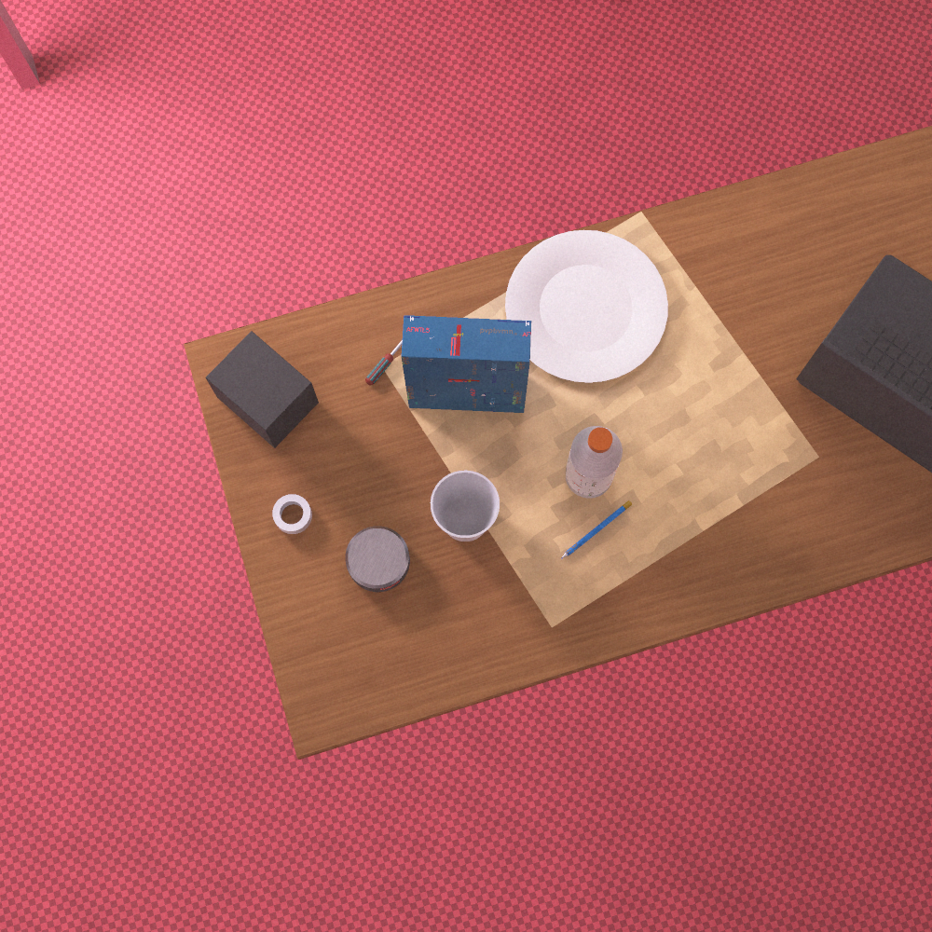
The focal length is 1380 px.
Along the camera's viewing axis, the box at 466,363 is 1.73 metres out.
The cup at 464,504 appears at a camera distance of 1.89 metres.
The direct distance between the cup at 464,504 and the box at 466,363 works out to 0.24 metres.
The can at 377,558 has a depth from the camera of 1.84 metres.
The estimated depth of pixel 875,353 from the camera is 1.93 metres.
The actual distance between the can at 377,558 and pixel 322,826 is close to 0.80 metres.
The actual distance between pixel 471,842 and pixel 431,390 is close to 0.96 metres.
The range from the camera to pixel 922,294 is 1.95 metres.
